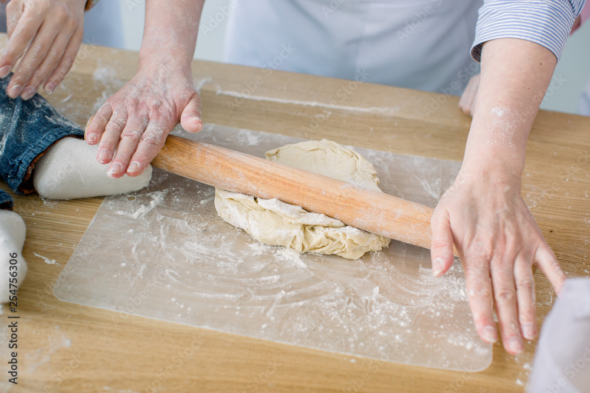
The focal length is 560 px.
- The wooden rolling pin at x=298, y=189 width?
- ~3.9 cm
- What's the z-distance of the translucent pastry mat at x=275, y=280 from the camera?
- ~61.2 cm
- How much jaw opening does the white sock at x=79, y=174 require?
- ~6.9 cm
- Please estimate the real-world length of the translucent pastry mat at x=275, y=280, taking its longest visible dimension.
- ~42.7 cm
